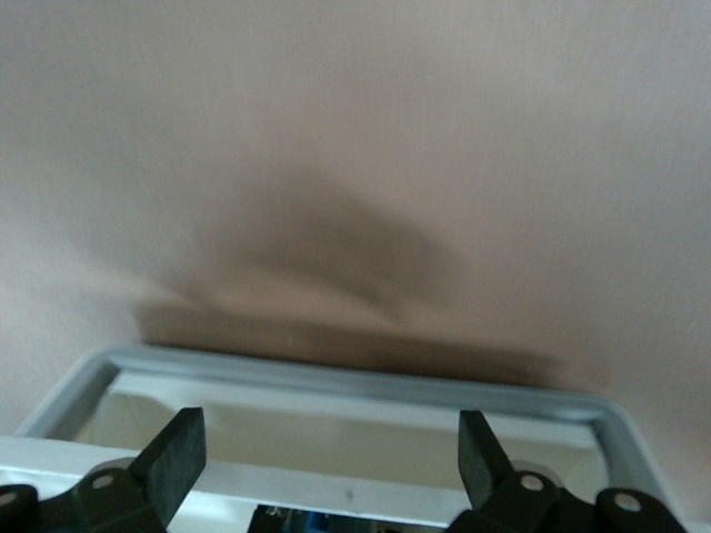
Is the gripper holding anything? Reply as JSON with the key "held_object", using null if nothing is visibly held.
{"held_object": null}

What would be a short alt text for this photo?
Black gripper over a grey-rimmed bin

Does the TCP fall short of the point located at (356, 383) after 4 cm along its heading? (Y/N)
Y.

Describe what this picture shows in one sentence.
Two black gripper fingers reach over a pale, empty-looking bin with a grey rim, which sits on a plain beige-grey surface marked by soft shadows.

